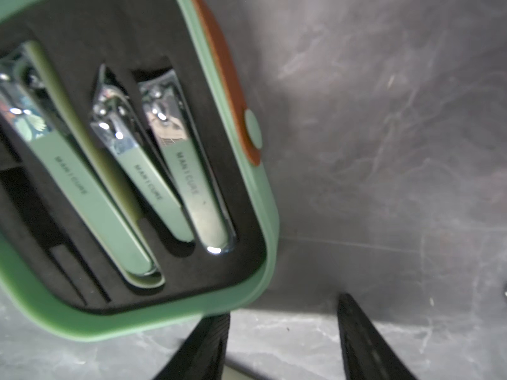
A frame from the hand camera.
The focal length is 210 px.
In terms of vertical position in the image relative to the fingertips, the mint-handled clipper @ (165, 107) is further up.
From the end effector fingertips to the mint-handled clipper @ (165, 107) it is 0.09 m.
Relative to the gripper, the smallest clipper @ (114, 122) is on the left.
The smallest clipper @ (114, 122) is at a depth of 0.07 m.
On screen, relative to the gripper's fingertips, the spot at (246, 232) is higher.
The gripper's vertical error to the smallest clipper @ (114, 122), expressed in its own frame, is 0.08 m up.
